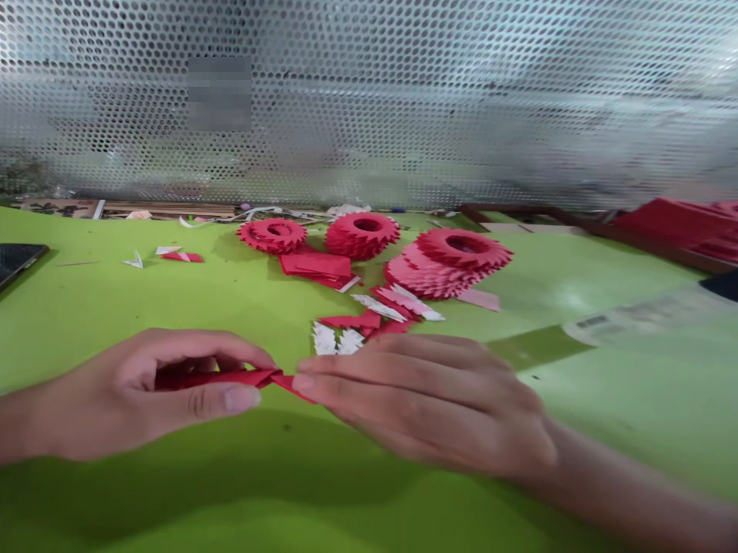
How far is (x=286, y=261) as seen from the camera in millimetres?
351

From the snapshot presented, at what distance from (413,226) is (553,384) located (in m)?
0.39

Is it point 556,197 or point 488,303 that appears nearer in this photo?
point 488,303

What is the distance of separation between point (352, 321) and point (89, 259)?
0.38 meters

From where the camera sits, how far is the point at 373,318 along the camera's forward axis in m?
0.33

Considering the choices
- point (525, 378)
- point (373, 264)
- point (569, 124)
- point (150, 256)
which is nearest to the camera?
point (150, 256)

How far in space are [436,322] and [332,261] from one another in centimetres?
16.0

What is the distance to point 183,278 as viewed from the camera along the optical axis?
0.27 meters

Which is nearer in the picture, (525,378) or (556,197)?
(525,378)

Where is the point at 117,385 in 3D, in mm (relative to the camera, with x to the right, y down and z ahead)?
(-109, 71, 79)

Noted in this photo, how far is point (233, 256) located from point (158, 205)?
10.26 inches

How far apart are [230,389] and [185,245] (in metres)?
0.33

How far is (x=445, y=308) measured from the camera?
40.6 centimetres

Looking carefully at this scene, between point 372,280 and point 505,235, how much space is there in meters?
0.33

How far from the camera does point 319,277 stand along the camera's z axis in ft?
1.16

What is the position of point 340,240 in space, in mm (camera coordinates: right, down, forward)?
(-40, -73, 401)

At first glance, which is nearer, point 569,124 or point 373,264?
point 373,264

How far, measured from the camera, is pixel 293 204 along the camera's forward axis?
1.799ft

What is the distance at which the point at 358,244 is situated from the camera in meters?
0.40

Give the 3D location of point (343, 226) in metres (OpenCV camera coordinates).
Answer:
(-0.035, -0.100, 0.397)

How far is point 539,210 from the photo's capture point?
0.82m

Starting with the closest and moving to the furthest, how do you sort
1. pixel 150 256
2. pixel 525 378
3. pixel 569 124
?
pixel 150 256 → pixel 525 378 → pixel 569 124

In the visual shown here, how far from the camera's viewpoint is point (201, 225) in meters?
0.36
